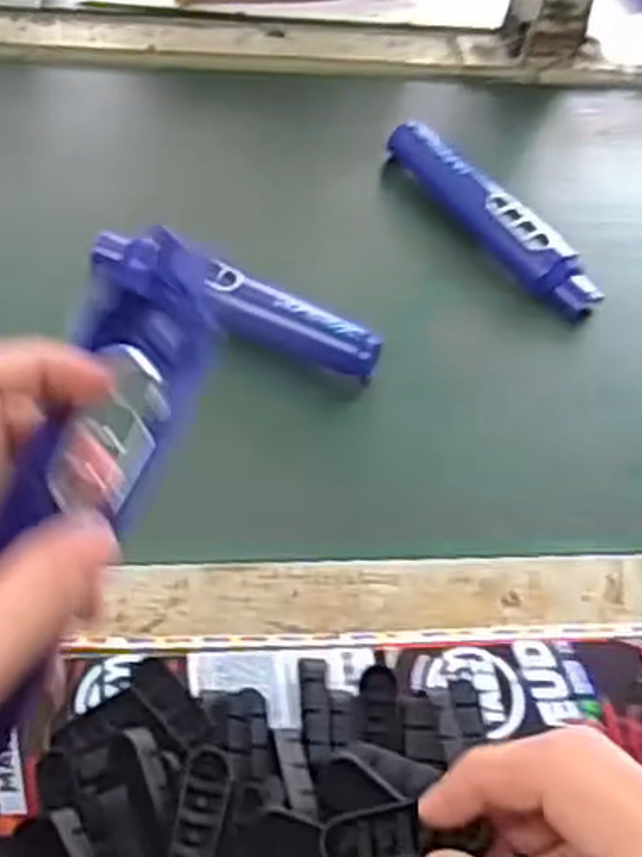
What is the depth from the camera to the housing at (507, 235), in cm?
66.7
